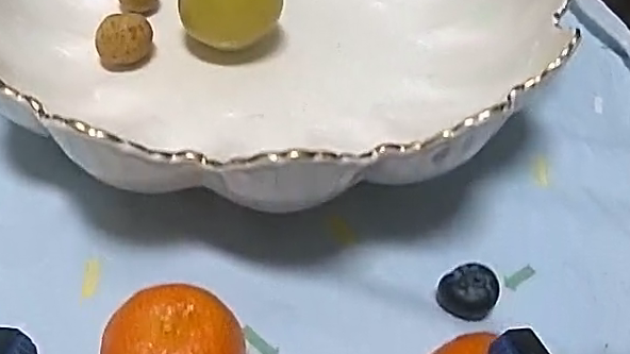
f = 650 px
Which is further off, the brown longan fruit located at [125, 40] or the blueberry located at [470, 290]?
The brown longan fruit
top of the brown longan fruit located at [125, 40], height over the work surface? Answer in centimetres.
Approximately 2.4cm
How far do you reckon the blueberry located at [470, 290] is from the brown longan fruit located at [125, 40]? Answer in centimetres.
Approximately 18.3cm
